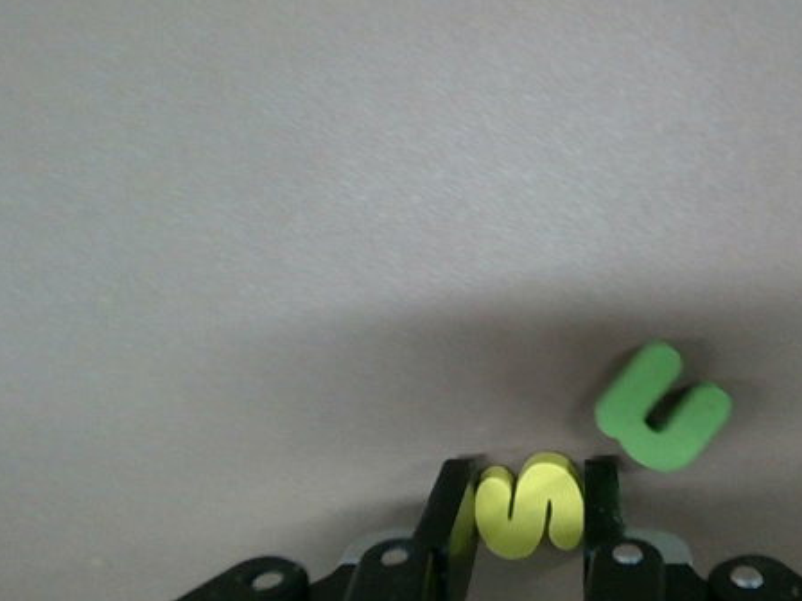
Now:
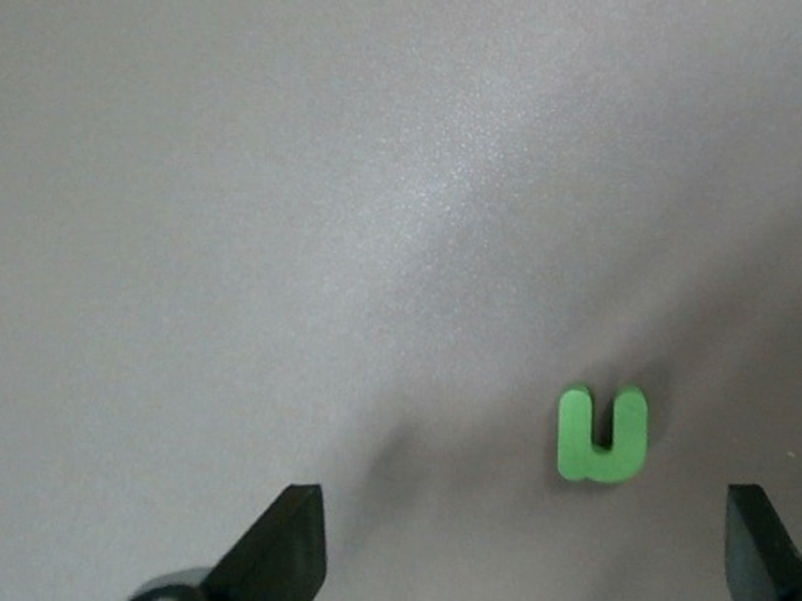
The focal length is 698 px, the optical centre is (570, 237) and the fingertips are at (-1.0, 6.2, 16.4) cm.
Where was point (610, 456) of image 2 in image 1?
[656, 437]
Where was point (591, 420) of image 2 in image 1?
[664, 389]
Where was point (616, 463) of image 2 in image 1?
[657, 448]
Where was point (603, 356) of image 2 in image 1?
[711, 338]
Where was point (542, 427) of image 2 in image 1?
[608, 360]
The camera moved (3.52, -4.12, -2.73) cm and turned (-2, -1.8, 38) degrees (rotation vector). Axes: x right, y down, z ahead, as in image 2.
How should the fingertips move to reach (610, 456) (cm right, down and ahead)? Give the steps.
Match in image 1: (656, 437)
Lens distortion: small
With the camera's turn undone = (656, 437) rotated by (2, 1.8, -38) degrees = (773, 312)
Disparity in x = 773 - 610 = 163 px
Pixels from centre = 773 - 570 = 203 px
Depth = (focal length * move right - pixels from centre * move ahead) / disparity = (698 * 3.52 - 203 * (-2.73)) / 163 = (2456.96 - (-554.19)) / 163 = 3011.15 / 163 = 18.5 cm
Right of the camera = (x - centre x) * depth / focal length = (610 - 570) * 18.5 / 698 = 1.1 cm
Down from the camera = (y - centre y) * depth / focal length = (456 - 237) * 18.5 / 698 = 5.8 cm
Offset = (right, down, depth) - fingertips = (1.1, 5.8, 18.5) - (-1.0, 6.2, 16.4) = (2.1, -0.4, 2.1) cm
Between the fingers? no
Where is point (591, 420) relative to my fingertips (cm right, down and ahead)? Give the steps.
Match in image 1: (664, 389)
Lens distortion: small
With the camera's turn undone = (664, 389) rotated by (2, 1.8, -38) degrees = (751, 269)
Disparity in x = 751 - 591 = 160 px
Pixels from centre = 751 - 570 = 181 px
Depth = (focal length * move right - pixels from centre * move ahead) / disparity = (698 * 3.52 - 181 * (-2.73)) / 160 = (2456.96 - (-494.13)) / 160 = 2951.09 / 160 = 18.4 cm
Right of the camera = (x - centre x) * depth / focal length = (591 - 570) * 18.4 / 698 = 0.6 cm
Down from the camera = (y - centre y) * depth / focal length = (420 - 237) * 18.4 / 698 = 4.8 cm
Offset = (right, down, depth) - fingertips = (0.6, 4.8, 18.4) - (-1.0, 6.2, 16.4) = (1.6, -1.4, 2.0) cm
Between the fingers? no
